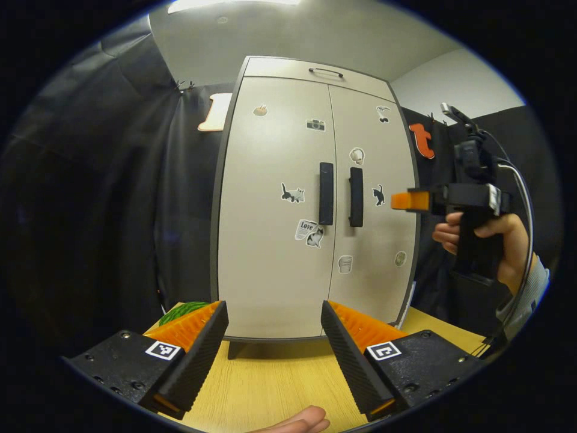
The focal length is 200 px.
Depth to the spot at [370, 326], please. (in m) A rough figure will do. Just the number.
0.09

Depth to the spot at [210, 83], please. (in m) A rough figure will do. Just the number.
0.80

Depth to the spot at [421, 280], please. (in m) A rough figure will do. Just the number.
0.80

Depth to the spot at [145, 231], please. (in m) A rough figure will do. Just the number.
0.65

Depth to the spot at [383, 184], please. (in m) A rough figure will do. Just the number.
0.43

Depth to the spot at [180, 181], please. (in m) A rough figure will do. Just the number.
0.75

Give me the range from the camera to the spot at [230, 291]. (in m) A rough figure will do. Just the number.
0.37

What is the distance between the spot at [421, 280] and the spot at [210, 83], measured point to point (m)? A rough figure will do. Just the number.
1.73

